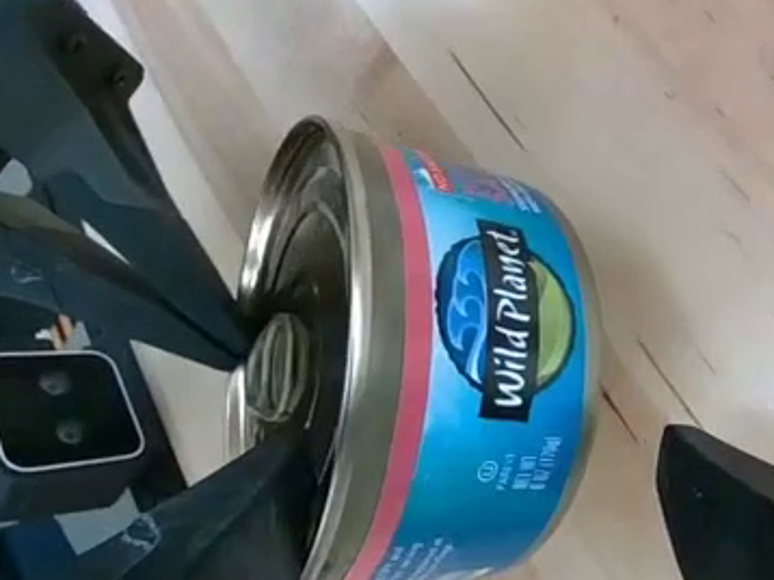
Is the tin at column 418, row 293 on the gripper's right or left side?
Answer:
Left.
